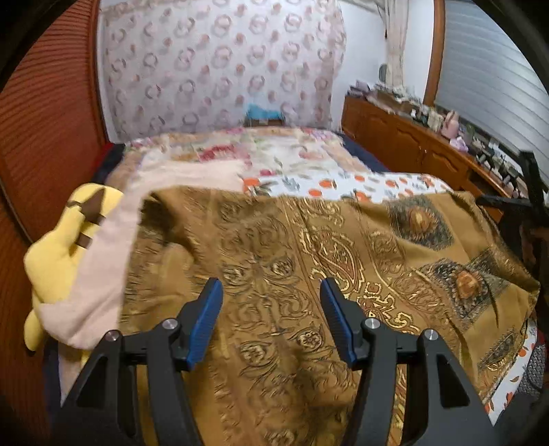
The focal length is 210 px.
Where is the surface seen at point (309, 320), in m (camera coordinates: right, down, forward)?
(0.030, 0.076, 0.159)

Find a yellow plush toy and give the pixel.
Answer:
(58, 260)

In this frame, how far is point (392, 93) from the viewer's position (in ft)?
4.171

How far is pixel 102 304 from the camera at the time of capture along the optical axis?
0.423ft

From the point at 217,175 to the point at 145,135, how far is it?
1973 mm

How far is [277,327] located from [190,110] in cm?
201.9

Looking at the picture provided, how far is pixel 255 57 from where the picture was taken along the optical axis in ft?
4.724

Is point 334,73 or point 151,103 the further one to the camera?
point 334,73

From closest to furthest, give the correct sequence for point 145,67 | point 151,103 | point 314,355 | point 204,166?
point 314,355 → point 204,166 → point 145,67 → point 151,103

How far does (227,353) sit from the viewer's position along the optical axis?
4.98 inches

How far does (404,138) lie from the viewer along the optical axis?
1.320 m

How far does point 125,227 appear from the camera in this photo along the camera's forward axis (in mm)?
193

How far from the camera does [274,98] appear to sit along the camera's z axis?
1.754 m

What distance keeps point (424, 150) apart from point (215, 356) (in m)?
1.664

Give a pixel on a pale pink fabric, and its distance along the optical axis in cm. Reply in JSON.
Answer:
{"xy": [102, 285], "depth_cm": 14.1}

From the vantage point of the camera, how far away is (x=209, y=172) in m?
0.254

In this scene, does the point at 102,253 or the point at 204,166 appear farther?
the point at 204,166

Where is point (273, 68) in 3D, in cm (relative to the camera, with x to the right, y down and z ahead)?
(1.0, -147.1, 154.9)

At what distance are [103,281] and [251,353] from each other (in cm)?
14.9
